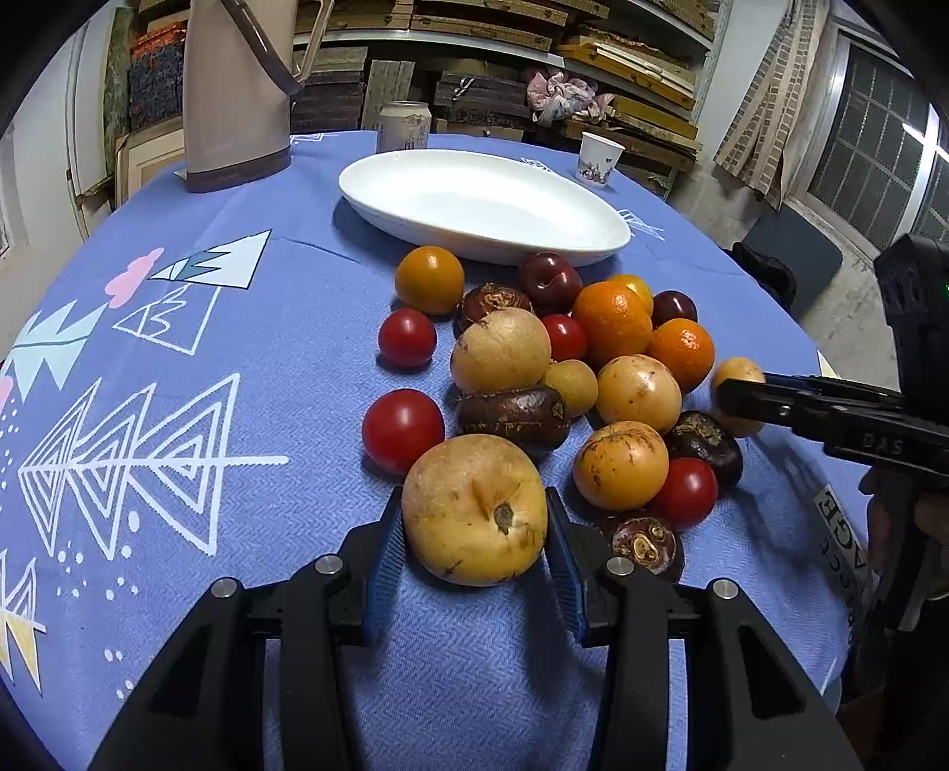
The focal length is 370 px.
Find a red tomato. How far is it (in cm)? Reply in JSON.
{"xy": [404, 423], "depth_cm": 12.3}
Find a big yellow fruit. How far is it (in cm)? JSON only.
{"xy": [475, 510], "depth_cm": 9.4}
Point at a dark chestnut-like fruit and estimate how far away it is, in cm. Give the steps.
Location: (513, 416)
Endpoints: (462, 434), (568, 416)
Size in pixels = sqrt((568 - 462)**2 + (434 - 416)**2) = 108 px
Real size ~ 4.2 cm
Distance = focal length * real size / size in pixels = 370 * 4.2 / 108 = 14.4 cm
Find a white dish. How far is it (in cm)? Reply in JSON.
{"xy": [484, 205], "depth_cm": 31.5}
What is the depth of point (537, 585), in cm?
11.7
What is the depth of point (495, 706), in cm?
8.7
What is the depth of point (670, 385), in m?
0.15
